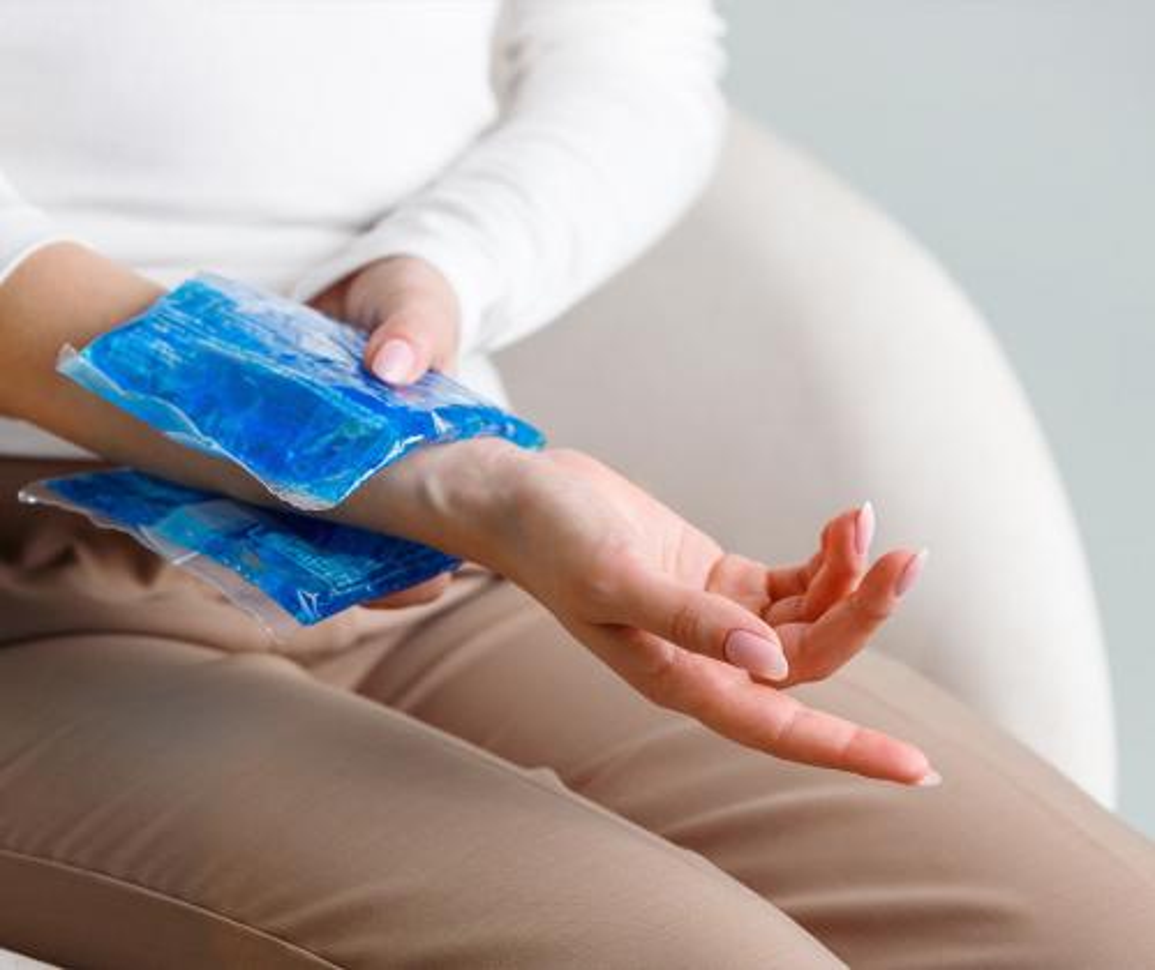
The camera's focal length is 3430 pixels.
In camera coordinates, the blue gel pack at [276, 391] has a depth of 113.2 cm.
